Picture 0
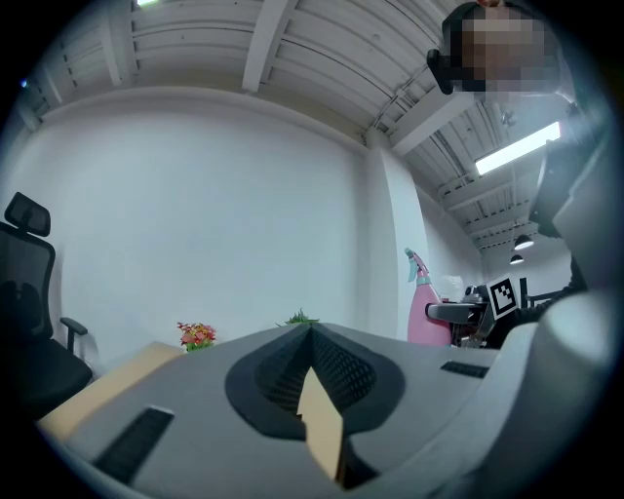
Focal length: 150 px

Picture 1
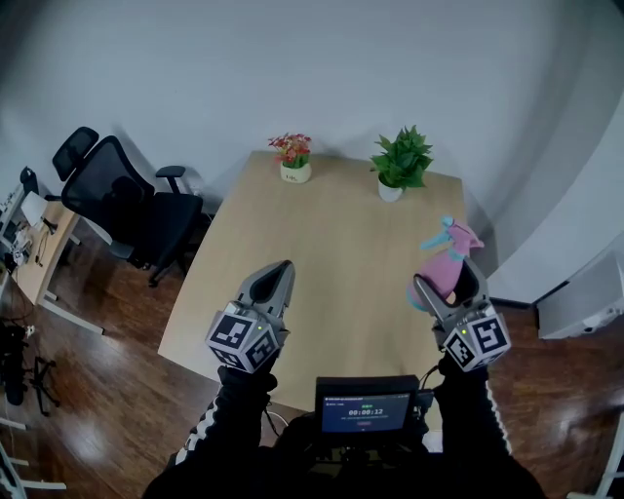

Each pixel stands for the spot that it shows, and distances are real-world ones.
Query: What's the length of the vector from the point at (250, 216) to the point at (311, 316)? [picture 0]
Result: 0.984 metres
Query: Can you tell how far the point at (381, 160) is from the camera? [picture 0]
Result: 1.679 metres
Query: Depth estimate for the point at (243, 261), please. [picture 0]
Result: 1.038 metres
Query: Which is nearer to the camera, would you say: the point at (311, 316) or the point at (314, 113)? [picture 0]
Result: the point at (311, 316)
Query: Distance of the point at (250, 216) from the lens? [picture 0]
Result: 1.131 metres
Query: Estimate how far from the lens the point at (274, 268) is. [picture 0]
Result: 1.137 metres
